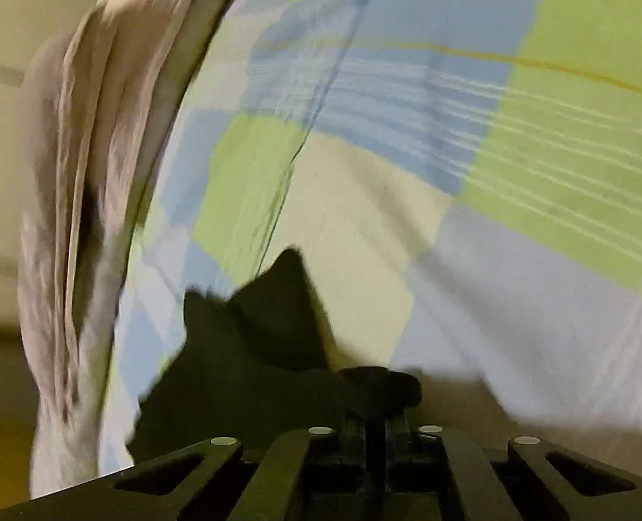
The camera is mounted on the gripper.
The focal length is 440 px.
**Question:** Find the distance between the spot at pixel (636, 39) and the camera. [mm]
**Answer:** Looks like 120 mm.

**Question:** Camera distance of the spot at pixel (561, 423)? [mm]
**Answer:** Approximately 128 mm.

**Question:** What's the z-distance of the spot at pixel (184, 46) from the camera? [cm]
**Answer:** It's 59.4 cm away.

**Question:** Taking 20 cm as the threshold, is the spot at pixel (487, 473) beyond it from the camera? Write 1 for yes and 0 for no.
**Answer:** 0

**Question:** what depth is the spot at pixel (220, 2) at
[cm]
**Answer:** Roughly 57.5 cm from the viewpoint.

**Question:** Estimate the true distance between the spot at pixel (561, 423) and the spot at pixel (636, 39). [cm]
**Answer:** approx 15.1 cm

